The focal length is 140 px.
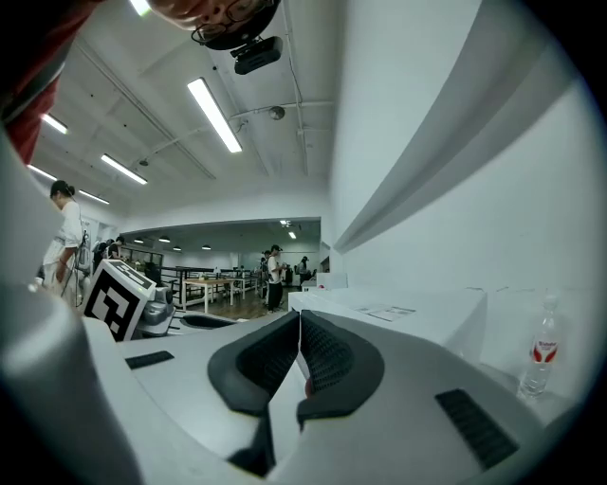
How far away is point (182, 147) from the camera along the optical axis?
2.054 m

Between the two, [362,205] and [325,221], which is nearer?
[362,205]

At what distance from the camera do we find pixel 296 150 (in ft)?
7.915

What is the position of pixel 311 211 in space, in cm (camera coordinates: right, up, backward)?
(18.1, 55.6, -281.5)

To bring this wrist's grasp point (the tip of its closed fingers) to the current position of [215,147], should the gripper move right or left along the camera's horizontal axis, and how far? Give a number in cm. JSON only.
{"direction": "left", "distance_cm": 168.1}

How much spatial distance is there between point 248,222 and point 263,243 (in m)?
1.743

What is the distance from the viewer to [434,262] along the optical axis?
482 millimetres

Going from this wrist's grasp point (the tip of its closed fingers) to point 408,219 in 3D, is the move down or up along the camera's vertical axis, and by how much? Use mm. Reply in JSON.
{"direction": "up", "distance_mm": 163}

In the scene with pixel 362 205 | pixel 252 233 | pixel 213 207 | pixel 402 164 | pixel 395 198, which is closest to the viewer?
pixel 402 164

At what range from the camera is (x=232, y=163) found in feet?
9.079

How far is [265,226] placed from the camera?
477.4cm

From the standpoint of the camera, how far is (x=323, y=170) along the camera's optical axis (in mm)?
2762

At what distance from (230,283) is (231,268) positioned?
2.959 ft

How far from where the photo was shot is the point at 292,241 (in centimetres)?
484.9

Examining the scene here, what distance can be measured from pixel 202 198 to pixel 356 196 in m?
3.672

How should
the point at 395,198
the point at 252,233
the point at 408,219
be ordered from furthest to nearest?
the point at 252,233, the point at 395,198, the point at 408,219

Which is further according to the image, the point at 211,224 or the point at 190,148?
the point at 211,224

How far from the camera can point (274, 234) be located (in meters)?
4.829

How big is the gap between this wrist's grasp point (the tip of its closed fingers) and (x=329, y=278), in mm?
2028

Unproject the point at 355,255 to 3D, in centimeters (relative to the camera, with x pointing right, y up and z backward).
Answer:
(63.9, -18.9, -168.2)

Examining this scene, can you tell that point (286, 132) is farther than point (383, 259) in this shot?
Yes

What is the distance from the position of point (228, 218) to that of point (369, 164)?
3.024 meters

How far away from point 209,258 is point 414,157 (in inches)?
211.98

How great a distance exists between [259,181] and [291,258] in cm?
264.8

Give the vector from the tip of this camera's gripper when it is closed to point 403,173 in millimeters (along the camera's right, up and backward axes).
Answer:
(473, 358, -445)

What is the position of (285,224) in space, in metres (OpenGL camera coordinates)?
(-0.549, 0.492, -4.756)

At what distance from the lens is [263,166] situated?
2.776 meters
